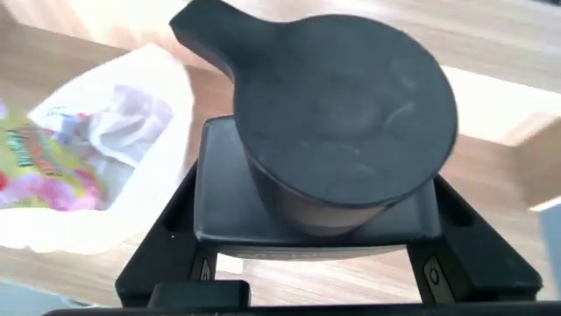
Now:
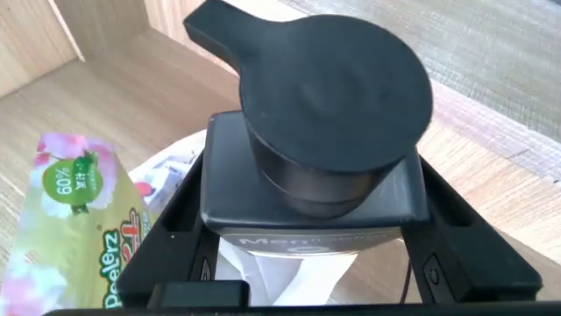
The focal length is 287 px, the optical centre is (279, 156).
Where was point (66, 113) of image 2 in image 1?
out of view
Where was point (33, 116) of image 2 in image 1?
out of view
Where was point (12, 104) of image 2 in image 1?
out of view
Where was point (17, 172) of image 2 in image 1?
out of view
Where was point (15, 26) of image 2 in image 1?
out of view
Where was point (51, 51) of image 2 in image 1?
out of view
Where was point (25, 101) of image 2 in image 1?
out of view
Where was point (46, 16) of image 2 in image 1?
out of view
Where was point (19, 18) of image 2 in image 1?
out of view
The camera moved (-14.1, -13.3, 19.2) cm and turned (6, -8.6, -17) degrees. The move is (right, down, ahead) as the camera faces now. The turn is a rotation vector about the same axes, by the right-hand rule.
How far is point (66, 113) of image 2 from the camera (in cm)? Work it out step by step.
Match in image 1: out of view, so can't triangulate
Depth by eye ≈ 40.0 cm
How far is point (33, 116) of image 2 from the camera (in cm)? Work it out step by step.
Match in image 1: out of view, so can't triangulate
Depth by eye ≈ 39.0 cm
